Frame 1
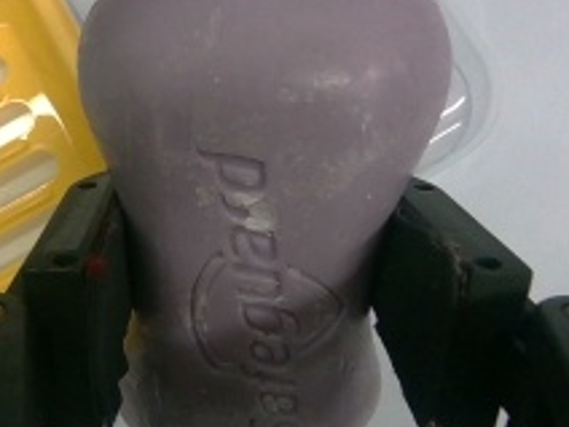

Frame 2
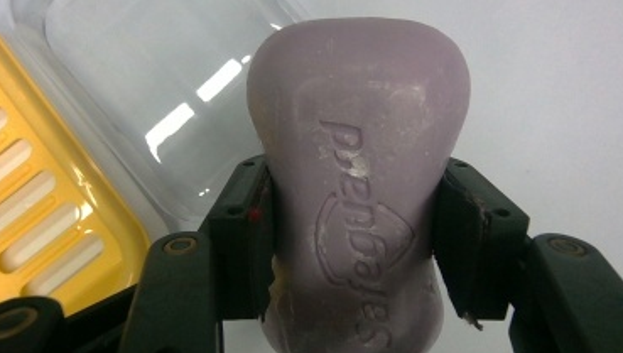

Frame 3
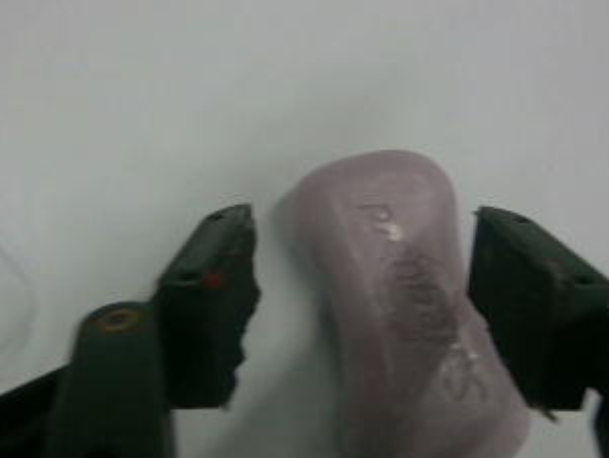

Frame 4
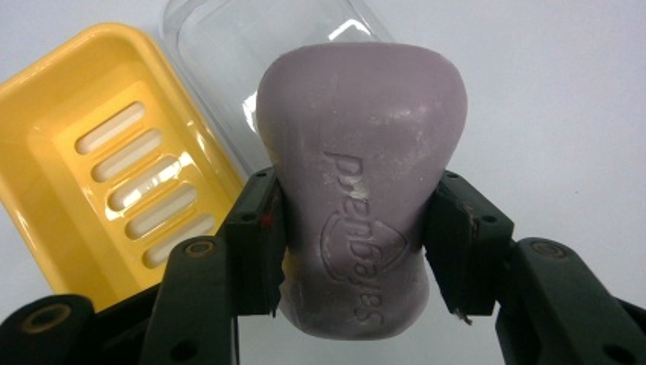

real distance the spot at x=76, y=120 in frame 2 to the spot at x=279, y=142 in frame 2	133 millimeters.
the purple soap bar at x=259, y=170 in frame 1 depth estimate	77 millimeters.
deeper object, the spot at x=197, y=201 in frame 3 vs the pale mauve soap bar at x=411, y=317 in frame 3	The spot at x=197, y=201 in frame 3.
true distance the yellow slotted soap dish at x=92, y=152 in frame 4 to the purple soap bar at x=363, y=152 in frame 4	161 millimeters.
